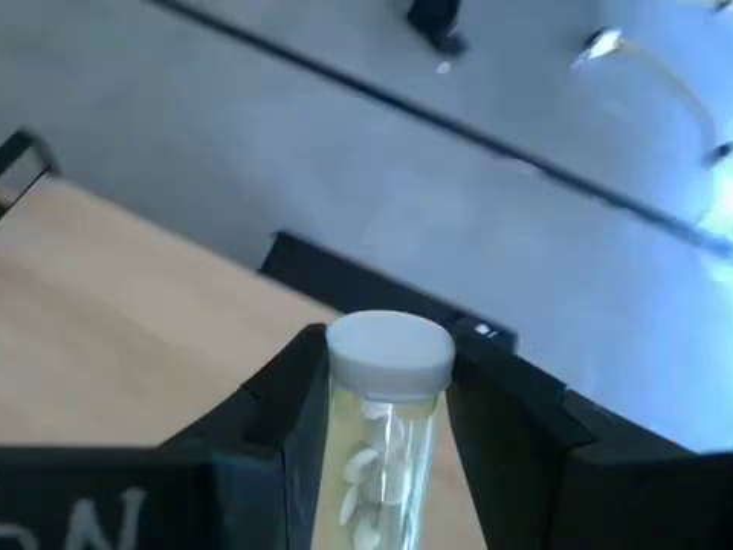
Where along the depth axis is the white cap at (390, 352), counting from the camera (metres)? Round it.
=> 0.10
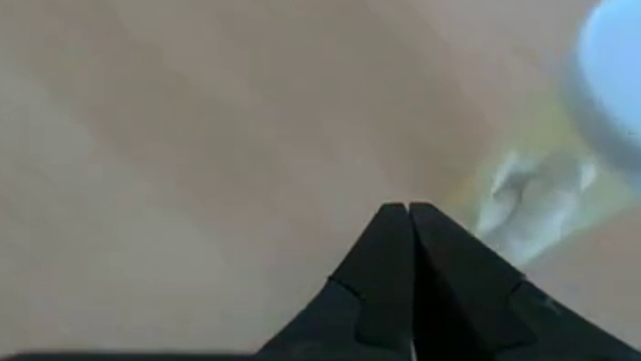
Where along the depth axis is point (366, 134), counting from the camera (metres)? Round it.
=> 0.13
